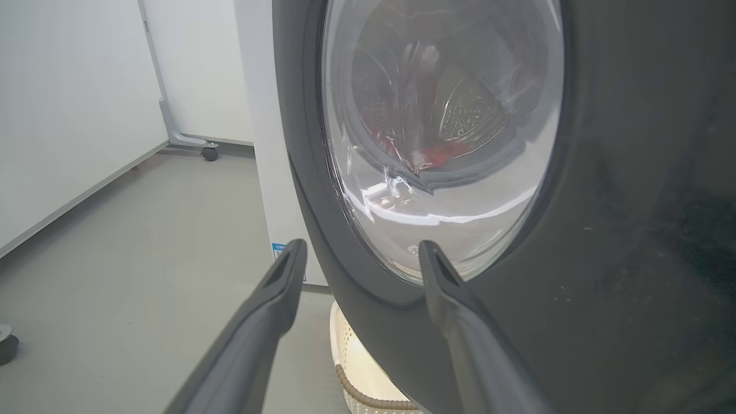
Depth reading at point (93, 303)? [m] 0.435
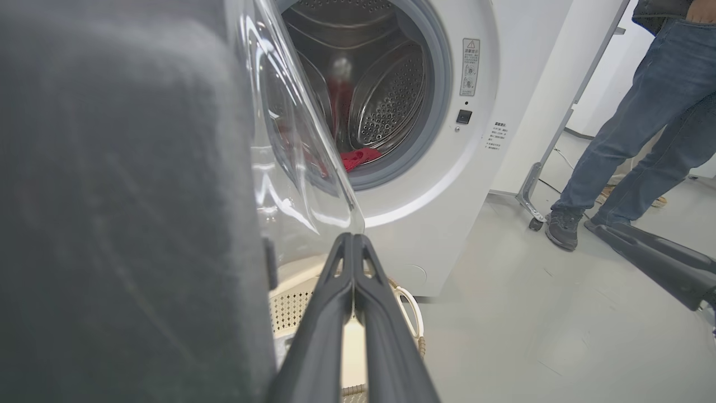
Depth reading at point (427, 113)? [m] 0.425
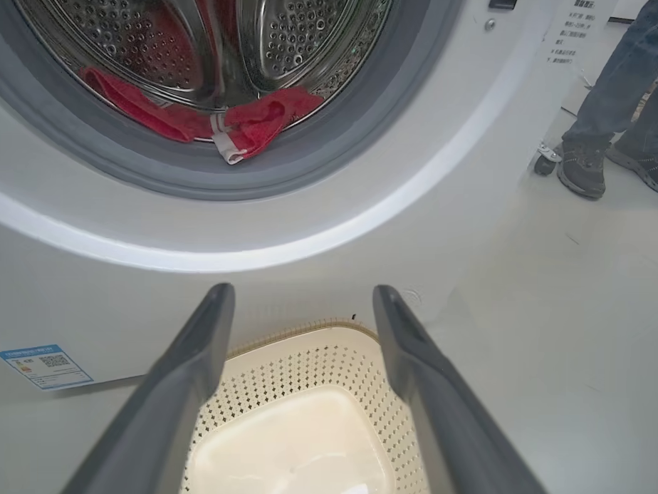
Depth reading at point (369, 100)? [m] 0.276
